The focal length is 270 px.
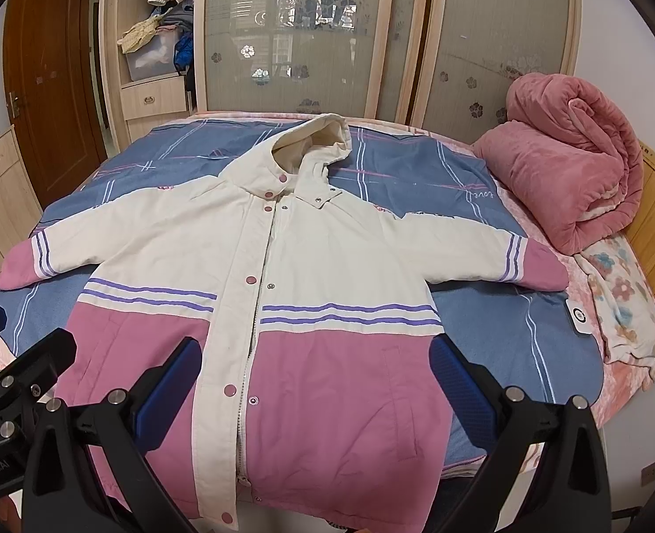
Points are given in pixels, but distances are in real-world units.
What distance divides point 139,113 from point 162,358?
1435mm

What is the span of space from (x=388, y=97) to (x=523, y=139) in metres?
0.620

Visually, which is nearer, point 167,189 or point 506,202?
point 167,189

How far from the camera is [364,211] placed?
50.2cm

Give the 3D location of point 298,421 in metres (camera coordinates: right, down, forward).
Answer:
(-0.029, 0.161, 0.248)

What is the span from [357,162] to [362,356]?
0.576 m

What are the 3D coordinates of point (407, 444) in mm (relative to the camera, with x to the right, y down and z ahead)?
(89, 194, 241)

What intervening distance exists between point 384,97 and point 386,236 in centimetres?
90.5

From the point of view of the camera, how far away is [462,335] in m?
0.347

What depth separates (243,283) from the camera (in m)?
0.366

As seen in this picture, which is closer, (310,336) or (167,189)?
(310,336)

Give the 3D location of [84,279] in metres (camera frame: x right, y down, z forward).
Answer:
(-0.388, 0.023, 0.303)

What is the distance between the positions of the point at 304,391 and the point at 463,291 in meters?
0.293

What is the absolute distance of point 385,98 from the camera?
1017 mm

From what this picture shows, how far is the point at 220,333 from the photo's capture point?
30.5 centimetres

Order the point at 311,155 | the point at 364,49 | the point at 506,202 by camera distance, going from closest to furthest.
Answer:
the point at 311,155 < the point at 506,202 < the point at 364,49

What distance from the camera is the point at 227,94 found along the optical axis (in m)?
0.975

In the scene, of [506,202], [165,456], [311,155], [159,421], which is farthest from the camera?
[506,202]

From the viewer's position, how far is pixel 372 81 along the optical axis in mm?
939

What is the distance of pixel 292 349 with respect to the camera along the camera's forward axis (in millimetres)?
299

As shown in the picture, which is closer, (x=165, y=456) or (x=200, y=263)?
(x=165, y=456)

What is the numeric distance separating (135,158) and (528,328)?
1.100 meters

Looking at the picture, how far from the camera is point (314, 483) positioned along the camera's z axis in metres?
0.214
